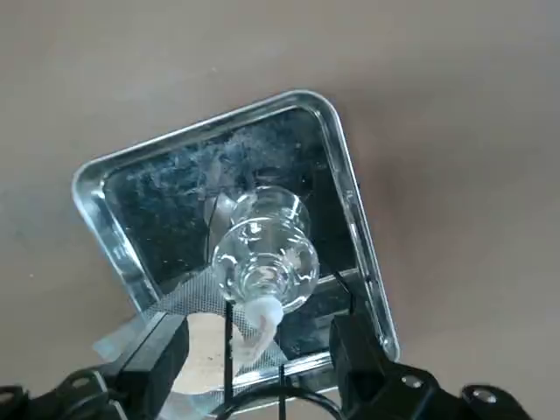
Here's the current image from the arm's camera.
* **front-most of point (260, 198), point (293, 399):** Point (260, 198)
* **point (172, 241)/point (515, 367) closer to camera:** Point (172, 241)
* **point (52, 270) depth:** 0.30 m
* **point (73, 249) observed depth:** 0.29 m
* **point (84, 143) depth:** 0.26 m
